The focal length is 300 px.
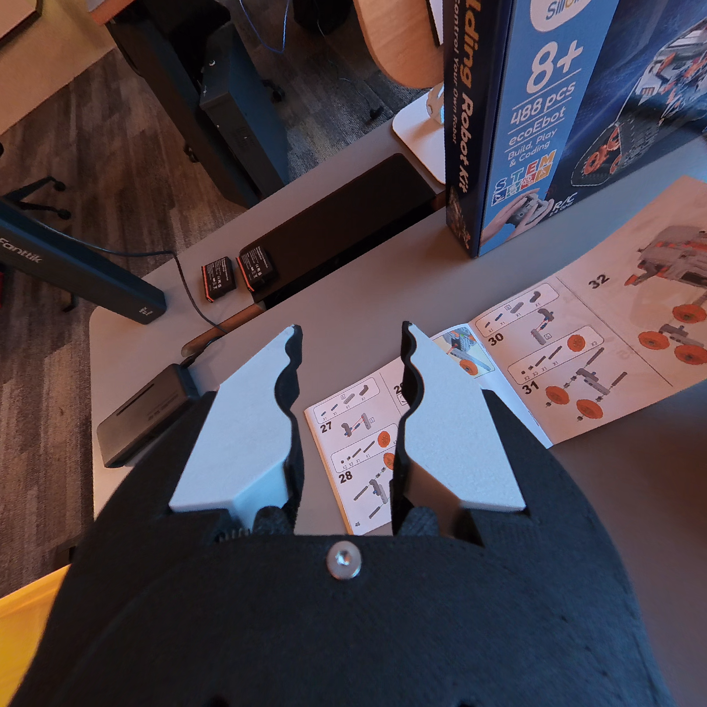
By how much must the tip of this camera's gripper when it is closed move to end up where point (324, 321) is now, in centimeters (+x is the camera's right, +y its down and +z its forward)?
(-3.2, -2.2, 18.4)

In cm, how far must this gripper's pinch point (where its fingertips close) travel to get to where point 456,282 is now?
19.4

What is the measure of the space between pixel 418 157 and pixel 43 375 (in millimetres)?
2176

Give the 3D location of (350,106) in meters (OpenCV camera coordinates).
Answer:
(-0.018, -1.281, 1.537)

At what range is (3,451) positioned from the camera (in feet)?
4.926

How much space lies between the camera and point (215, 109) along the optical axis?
1.115 m

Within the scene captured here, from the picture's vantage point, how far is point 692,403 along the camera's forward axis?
8.57 inches

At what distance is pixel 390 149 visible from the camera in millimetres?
390

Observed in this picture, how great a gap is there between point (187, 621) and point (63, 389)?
2.080 m

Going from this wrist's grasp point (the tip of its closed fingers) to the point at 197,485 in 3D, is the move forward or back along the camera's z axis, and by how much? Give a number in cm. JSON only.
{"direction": "back", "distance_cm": 8.7}

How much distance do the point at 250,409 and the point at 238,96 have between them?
1515mm

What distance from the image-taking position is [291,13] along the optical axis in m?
2.042

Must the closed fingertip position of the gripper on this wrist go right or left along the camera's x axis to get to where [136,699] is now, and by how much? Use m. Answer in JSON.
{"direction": "left", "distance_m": 0.027}

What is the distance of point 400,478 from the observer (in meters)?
0.076

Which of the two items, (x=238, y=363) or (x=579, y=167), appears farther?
(x=238, y=363)

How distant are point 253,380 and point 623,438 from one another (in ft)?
0.897

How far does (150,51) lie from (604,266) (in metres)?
1.479

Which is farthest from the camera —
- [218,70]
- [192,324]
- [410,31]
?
[218,70]

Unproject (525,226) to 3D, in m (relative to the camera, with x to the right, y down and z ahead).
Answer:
(0.168, -0.124, 0.289)

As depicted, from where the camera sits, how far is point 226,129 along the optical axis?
118.3cm

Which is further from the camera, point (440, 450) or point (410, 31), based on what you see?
point (410, 31)

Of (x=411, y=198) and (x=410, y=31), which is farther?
(x=411, y=198)

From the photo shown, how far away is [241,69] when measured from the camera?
1.211 meters

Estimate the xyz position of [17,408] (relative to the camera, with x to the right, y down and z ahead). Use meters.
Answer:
(-1.789, 0.295, 1.579)

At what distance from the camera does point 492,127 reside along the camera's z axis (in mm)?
183

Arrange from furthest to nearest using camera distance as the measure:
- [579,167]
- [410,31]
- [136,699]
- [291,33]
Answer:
[291,33]
[579,167]
[410,31]
[136,699]

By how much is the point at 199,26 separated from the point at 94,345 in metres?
1.612
